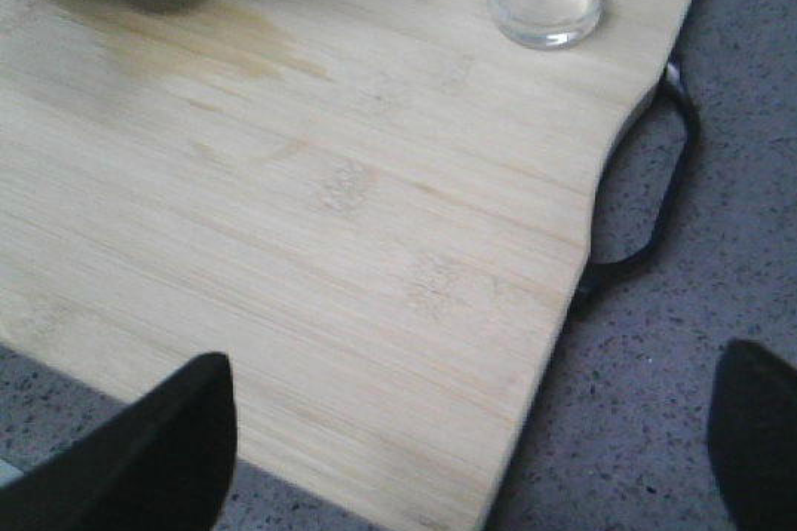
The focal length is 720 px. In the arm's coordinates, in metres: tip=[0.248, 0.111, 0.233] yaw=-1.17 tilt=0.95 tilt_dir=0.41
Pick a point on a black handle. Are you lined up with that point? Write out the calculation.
Black handle: at (598, 276)
Where the gripper would land, going straight down: (493, 515)
Gap right in the picture ≈ 0.036 m
Gap up in the picture ≈ 0.070 m
Picture right, in the arm's axes = (cos(yaw), sin(yaw)) = (cos(-1.17), sin(-1.17)) = (0.390, -0.921)
Picture up, in the arm's axes = (-sin(yaw), cos(yaw)) = (0.921, 0.390)
Move = gap right × picture right + gap up × picture up = 0.036 × (0.390, -0.921) + 0.070 × (0.921, 0.390) = (0.079, -0.006) m
Target = tip + move = (0.248, 0.111) + (0.079, -0.006) = (0.327, 0.105) m
Length of the move = √(0.079² + (-0.006)²) = 0.079 m
Lined up (within 0.02 m)? 0.079 ≥ 0.02, so no
